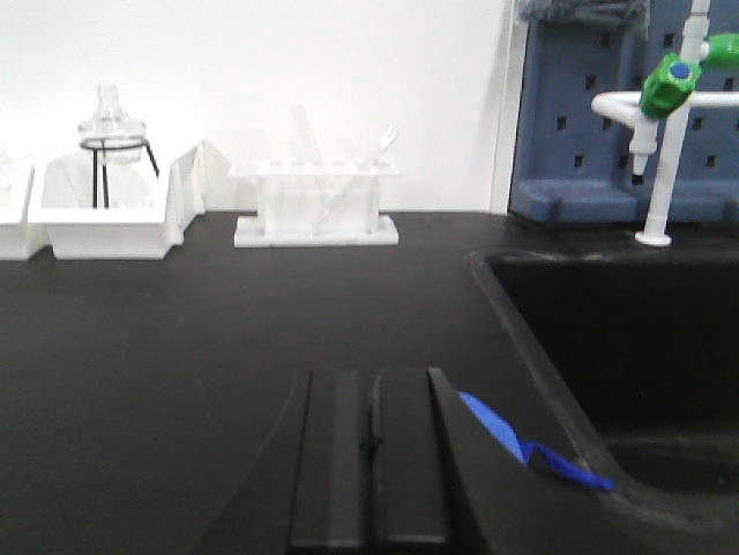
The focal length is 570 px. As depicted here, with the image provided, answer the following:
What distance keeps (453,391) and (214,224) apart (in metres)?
0.770

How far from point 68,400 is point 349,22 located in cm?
61.0

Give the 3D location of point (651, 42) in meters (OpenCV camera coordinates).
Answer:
(0.407, -0.313, 0.848)

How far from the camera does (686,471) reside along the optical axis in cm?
75.2

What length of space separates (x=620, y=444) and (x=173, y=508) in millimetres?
656

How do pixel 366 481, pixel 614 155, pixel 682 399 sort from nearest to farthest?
1. pixel 366 481
2. pixel 682 399
3. pixel 614 155

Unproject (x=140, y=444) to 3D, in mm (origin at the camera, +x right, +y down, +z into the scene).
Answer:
(-159, 129, 399)

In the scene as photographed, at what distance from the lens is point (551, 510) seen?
0.074 m

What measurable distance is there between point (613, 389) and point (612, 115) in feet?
1.216

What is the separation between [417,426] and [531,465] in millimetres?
315

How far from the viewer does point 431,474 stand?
8.8cm

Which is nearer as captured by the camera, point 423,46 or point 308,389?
point 308,389

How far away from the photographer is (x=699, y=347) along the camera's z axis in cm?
78.8

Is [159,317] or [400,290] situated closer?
[159,317]

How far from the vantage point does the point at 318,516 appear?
0.076m

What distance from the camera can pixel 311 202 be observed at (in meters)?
0.771

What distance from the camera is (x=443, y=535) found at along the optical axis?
7.7cm

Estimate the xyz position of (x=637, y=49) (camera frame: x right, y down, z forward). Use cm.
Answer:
(38.8, -30.4, 85.0)

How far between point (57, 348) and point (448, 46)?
64.1 cm

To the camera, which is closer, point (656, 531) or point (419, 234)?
point (656, 531)

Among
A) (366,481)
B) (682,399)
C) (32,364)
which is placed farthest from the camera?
(682,399)

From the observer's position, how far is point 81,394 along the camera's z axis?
1.478 ft

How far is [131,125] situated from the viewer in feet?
2.352
